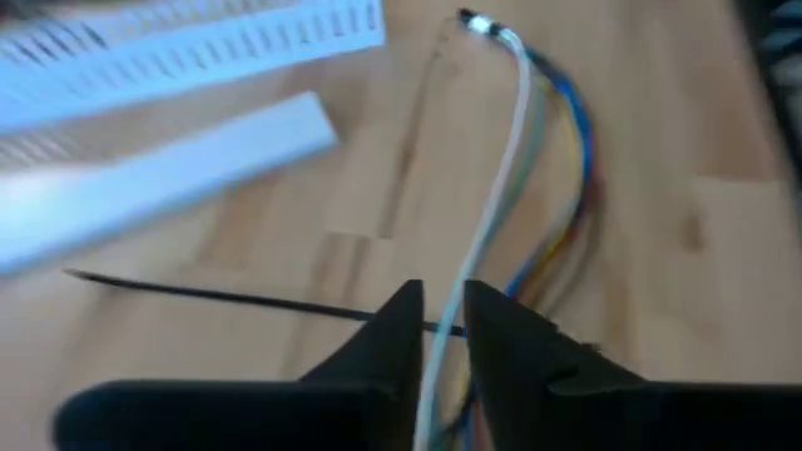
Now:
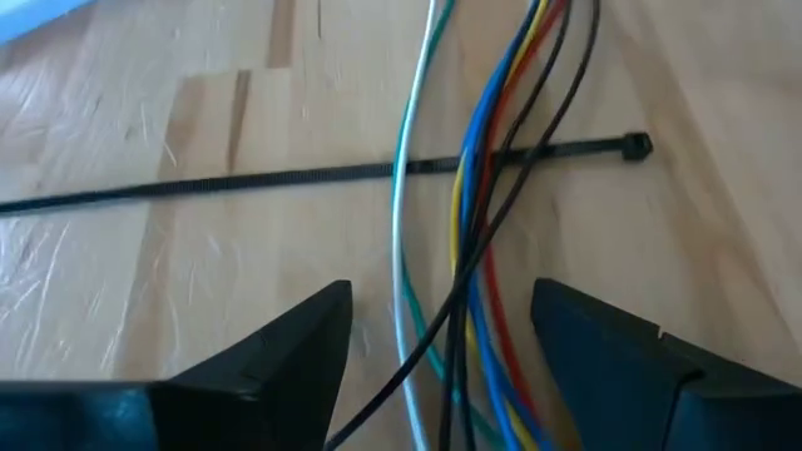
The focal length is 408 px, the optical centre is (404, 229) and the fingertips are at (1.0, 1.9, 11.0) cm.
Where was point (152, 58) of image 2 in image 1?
[311, 215]
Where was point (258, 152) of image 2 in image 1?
[366, 297]
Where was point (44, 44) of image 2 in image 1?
[253, 191]
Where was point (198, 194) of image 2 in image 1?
[327, 316]
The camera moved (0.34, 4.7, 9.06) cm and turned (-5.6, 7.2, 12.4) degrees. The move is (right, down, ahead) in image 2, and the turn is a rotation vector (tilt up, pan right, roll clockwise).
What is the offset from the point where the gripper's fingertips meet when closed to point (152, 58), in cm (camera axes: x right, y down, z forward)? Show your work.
Match in image 1: (311, 215)
Lens distortion: small
Without the rotation = (311, 215) rotated by (5.6, -7.2, -12.4) degrees = (250, 201)
Parallax in y = 201 - 58 = 143 px
Pixels from centre = 201 - 229 = -28 px
Depth = (focal length × move down - pixels from centre × move ahead) / parallax = (408 × 4.7 - (-28) × 9.06) / 143 = (1917.6 - (-253.68)) / 143 = 2171.28 / 143 = 15.2 cm
Right of the camera ≈ -9.5 cm
Down from the camera ≈ -6.5 cm
From the fingertips = (right, down, depth) - fingertips = (-9.5, -6.5, 15.2) - (1.0, 1.9, 11.0) = (-10.5, -8.4, 4.2) cm
Between the fingers? no
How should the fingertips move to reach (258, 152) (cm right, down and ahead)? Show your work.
Match in image 1: (366, 297)
Lens distortion: small
Without the rotation = (366, 297) rotated by (5.6, -7.2, -12.4) degrees = (326, 270)
Parallax in y = 270 - 152 = 118 px
Pixels from centre = 270 - 229 = 41 px
Depth = (focal length × move down - pixels from centre × move ahead) / parallax = (408 × 4.7 - 41 × 9.06) / 118 = (1917.6 - 371.46) / 118 = 1546.14 / 118 = 13.1 cm
Right of the camera = (x - centre x) × depth / focal length = (258 - 404) × 13.1 / 408 = -4.7 cm
Down from the camera = (y - centre y) × depth / focal length = (152 - 229) × 13.1 / 408 = -2.5 cm
From the fingertips = (right, down, depth) - fingertips = (-4.7, -2.5, 13.1) - (1.0, 1.9, 11.0) = (-5.7, -4.4, 2.1) cm
Between the fingers? no
